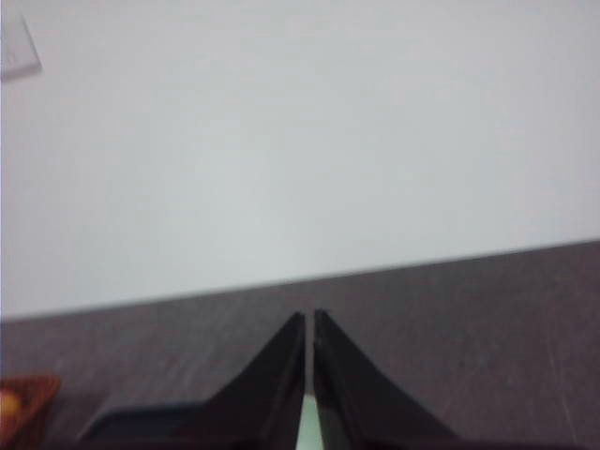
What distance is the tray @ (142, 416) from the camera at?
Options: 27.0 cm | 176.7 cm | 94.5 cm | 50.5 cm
50.5 cm
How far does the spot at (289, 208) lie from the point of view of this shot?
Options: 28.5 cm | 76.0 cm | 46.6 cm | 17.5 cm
76.0 cm
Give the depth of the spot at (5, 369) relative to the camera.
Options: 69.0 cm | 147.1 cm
69.0 cm
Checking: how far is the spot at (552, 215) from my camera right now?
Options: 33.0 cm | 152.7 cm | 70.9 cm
70.9 cm
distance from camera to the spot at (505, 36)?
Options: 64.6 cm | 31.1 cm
64.6 cm
